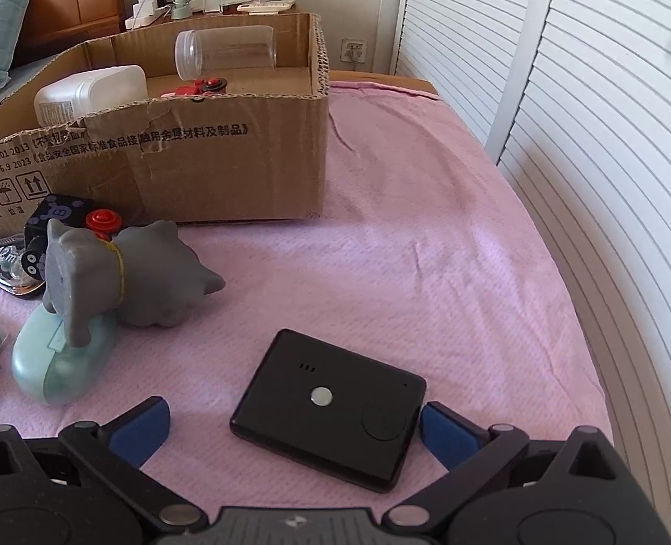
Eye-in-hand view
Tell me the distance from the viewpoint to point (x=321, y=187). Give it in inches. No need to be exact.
8 inches
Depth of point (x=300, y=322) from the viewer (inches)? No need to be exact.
7 inches
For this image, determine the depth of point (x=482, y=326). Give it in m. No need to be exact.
0.18 meters
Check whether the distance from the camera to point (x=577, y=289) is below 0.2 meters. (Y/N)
N
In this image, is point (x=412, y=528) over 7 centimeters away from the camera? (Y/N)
N
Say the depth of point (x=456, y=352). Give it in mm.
172 millimeters
